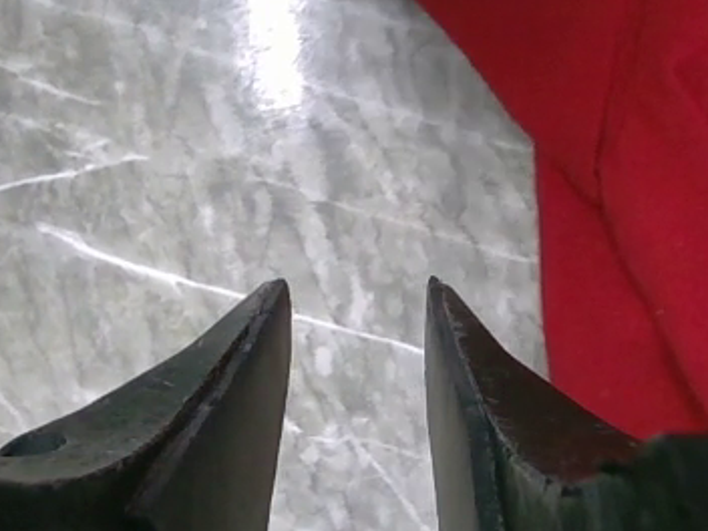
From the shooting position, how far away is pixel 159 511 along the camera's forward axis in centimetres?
7.3

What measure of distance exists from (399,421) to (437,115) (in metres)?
0.102

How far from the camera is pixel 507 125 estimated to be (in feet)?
0.825

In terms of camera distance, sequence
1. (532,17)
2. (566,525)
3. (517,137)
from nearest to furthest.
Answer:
(566,525)
(532,17)
(517,137)

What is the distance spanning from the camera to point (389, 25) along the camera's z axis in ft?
0.842

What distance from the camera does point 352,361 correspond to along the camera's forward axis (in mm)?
269

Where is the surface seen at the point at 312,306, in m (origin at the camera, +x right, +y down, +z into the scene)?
(-0.014, 0.014, 0.271)

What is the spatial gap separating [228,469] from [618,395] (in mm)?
170

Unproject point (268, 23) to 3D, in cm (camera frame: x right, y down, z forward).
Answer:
(-2.9, -8.2, 26.5)

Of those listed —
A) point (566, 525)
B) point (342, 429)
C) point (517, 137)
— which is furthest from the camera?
point (342, 429)

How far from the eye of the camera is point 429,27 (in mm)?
254

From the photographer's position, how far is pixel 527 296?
25.5cm

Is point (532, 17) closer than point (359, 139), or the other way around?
point (532, 17)

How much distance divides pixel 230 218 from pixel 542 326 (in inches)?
4.36

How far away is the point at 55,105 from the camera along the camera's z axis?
0.284 meters

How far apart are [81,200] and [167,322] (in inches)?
2.13

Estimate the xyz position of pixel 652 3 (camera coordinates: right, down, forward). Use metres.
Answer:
(0.090, -0.079, 0.229)

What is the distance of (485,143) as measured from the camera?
0.831ft

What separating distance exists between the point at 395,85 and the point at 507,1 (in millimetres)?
46

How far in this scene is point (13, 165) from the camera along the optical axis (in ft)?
0.952

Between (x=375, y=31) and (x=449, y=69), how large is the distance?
0.092 feet

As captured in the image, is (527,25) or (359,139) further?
(359,139)

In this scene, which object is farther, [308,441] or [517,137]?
[308,441]
